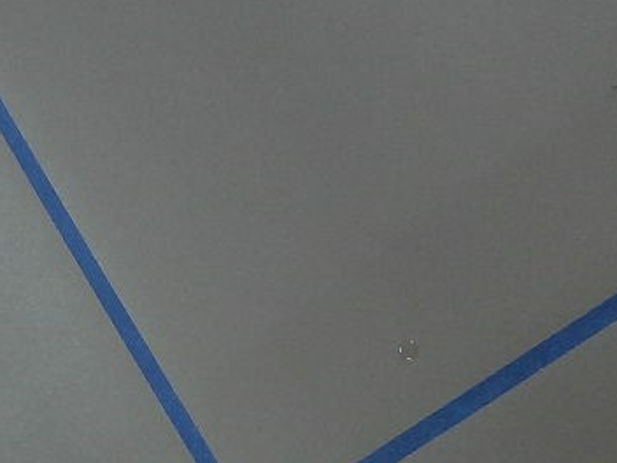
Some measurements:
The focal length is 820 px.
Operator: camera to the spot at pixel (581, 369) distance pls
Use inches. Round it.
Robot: 14
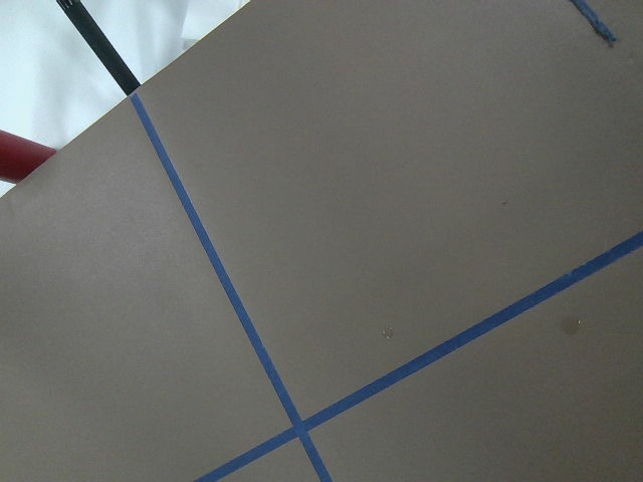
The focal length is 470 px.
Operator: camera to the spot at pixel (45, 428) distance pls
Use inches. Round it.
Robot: 20
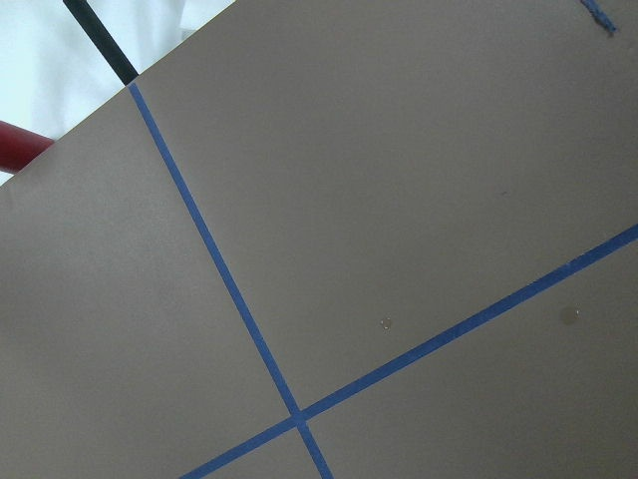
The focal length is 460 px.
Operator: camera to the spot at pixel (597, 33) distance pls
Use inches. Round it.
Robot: 15
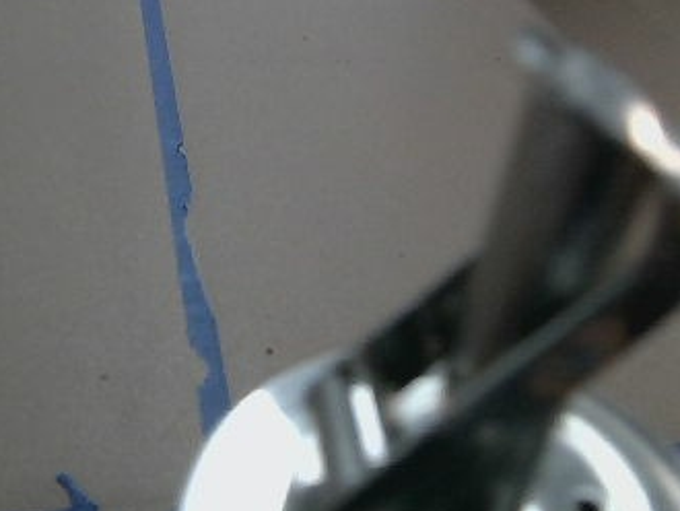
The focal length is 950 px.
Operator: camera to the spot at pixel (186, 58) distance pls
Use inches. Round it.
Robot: 18
